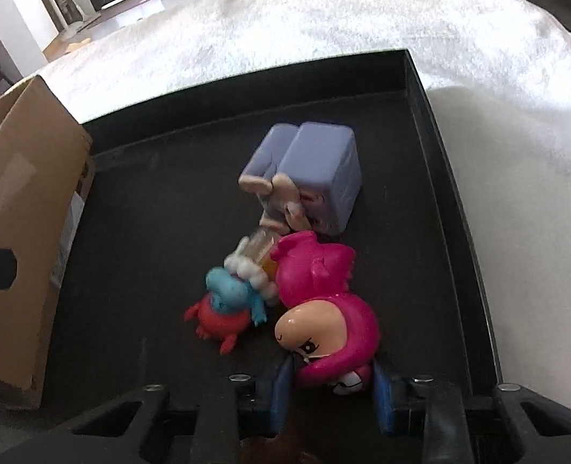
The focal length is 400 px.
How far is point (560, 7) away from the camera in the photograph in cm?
35.0

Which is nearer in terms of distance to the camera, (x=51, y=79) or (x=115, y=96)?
(x=115, y=96)

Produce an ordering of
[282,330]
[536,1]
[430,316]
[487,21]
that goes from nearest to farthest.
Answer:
[282,330], [430,316], [487,21], [536,1]

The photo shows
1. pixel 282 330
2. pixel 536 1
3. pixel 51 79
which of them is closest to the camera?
pixel 282 330

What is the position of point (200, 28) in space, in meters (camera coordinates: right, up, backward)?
(-0.116, 0.265, -0.464)

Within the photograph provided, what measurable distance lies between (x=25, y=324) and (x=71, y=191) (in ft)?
0.330

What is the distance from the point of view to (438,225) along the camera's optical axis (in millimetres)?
191

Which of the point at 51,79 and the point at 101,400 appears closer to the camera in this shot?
the point at 101,400

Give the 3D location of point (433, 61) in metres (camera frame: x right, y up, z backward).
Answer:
(0.115, 0.140, -0.286)

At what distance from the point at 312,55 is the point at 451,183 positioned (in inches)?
8.72

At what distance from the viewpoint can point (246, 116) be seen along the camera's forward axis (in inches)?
11.06

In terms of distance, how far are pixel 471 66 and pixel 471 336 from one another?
9.06 inches

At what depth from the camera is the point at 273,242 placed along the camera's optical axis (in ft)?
0.613

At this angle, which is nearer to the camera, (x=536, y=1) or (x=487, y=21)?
(x=487, y=21)

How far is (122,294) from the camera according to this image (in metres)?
0.216

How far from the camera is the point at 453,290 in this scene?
0.553 ft

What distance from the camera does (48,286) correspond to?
0.208 metres

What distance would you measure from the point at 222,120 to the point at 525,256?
8.68 inches

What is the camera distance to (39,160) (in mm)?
220

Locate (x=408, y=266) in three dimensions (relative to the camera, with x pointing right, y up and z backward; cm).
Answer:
(5.8, -1.6, -18.2)

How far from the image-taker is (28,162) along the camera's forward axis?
0.210 metres

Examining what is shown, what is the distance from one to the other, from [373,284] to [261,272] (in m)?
0.052

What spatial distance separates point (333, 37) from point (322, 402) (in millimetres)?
319
